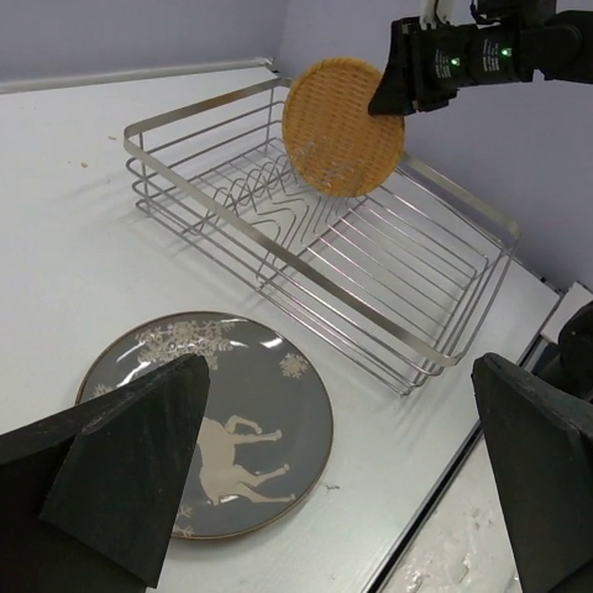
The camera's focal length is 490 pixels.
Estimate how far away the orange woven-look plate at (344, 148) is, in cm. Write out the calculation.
Actual span: about 17.7 cm
Opposite edges: (310, 68), (373, 190)
Span in the image = sqrt((373 - 310)^2 + (190 - 68)^2) = 137 px
Distance = focal length * actual span / span in the image = 490 * 17.7 / 137 = 63.3 cm
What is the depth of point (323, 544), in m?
0.40
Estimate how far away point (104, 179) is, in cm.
57.0
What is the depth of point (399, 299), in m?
0.63
